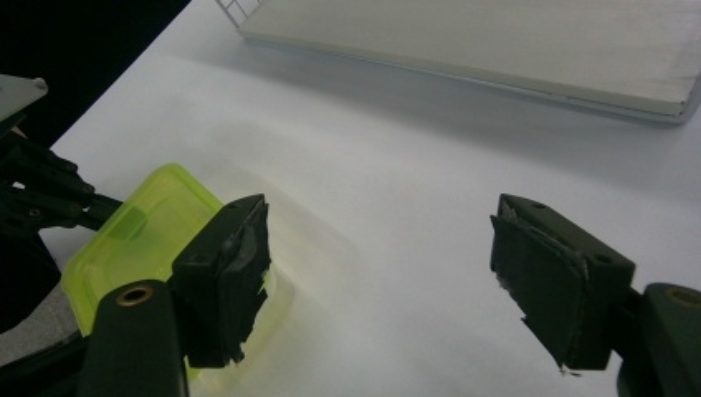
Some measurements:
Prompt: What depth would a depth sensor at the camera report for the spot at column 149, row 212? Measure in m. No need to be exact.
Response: It's roughly 0.26 m from the lens.

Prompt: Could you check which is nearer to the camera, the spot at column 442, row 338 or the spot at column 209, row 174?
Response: Should be the spot at column 442, row 338.

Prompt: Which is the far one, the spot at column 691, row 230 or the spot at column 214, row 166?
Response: Farther: the spot at column 214, row 166

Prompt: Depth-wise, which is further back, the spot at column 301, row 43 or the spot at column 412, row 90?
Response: The spot at column 301, row 43 is farther.

